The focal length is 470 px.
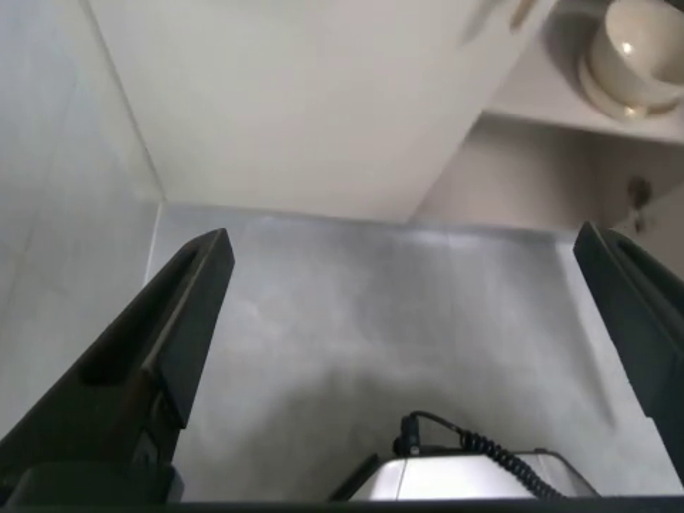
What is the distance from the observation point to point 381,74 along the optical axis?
0.466 m

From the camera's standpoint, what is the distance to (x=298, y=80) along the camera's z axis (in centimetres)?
47.6

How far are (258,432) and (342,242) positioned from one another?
365 mm

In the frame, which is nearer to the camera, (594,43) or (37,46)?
(37,46)

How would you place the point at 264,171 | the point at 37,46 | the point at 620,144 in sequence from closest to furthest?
the point at 37,46
the point at 264,171
the point at 620,144

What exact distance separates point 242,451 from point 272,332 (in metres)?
0.195

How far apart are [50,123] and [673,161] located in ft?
2.708

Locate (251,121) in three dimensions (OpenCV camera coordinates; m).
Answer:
(-0.102, -0.153, 0.536)

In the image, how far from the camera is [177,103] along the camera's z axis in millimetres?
508

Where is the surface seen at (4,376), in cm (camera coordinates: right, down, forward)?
(-28.7, 10.3, 40.6)

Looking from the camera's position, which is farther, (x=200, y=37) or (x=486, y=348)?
(x=486, y=348)

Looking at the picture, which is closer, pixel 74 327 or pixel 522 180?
pixel 74 327

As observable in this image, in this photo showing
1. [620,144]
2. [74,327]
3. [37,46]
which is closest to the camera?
[37,46]

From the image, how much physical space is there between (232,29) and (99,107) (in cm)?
20.0

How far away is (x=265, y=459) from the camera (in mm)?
737

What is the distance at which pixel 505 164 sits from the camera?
0.842m

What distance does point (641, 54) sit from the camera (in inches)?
22.01

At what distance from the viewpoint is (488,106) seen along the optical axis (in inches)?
20.07

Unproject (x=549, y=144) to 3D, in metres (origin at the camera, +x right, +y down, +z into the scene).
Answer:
(0.407, -0.219, 0.876)

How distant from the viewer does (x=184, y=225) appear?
2.767 ft

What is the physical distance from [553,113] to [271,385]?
0.588 m

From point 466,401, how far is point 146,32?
73.0 centimetres

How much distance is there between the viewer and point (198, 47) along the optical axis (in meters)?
0.437
